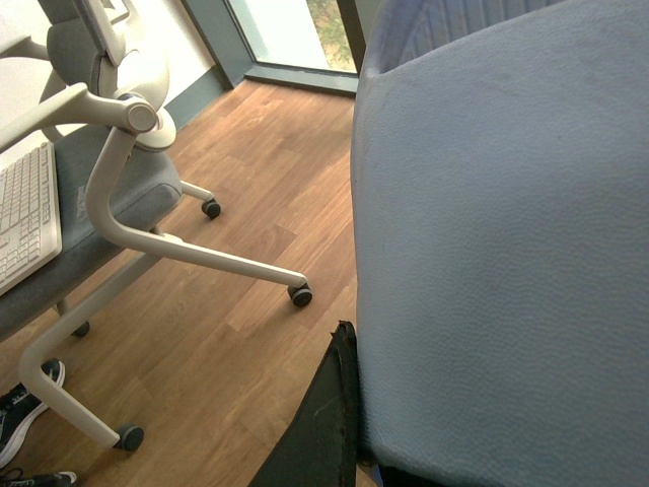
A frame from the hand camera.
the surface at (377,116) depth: 8.1 cm
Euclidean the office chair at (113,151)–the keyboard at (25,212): 26.1 cm
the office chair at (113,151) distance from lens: 52.8 cm
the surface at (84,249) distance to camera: 59.3 cm
